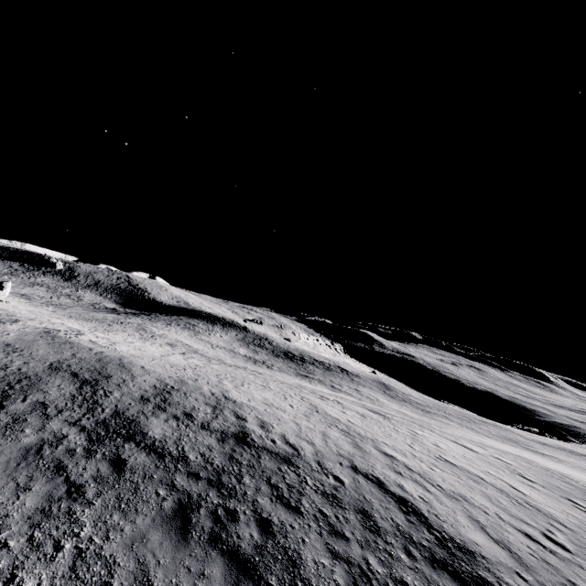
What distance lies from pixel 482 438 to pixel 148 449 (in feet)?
146

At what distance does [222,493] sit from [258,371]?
3288cm

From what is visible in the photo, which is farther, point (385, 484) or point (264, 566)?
point (385, 484)

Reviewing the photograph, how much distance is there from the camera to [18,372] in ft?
34.7

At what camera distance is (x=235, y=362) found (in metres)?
44.9

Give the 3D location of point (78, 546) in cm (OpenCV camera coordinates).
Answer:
(-399, 471, 545)

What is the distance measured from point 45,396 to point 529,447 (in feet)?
186

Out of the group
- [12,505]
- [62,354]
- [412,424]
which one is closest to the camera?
[12,505]

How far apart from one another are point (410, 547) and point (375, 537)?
3.08 feet

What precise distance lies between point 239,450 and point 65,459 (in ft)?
15.4

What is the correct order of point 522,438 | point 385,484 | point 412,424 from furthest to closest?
point 522,438 → point 412,424 → point 385,484

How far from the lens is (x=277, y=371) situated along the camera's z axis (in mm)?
50000

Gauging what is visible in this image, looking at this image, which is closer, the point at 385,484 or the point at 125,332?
the point at 385,484

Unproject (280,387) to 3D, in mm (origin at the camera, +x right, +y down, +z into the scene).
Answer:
(-904, 6934, 21438)

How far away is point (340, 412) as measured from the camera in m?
18.1

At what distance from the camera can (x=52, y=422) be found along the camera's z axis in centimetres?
849

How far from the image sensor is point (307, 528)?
7281mm

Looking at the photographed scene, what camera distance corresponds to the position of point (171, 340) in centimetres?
4447

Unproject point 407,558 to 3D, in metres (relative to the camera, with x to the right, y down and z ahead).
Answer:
(2.83, 6.56, 7.22)

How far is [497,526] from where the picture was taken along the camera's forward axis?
975 centimetres

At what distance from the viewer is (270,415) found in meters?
13.4

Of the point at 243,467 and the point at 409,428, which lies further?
the point at 409,428

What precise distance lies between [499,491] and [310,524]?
10.2 meters
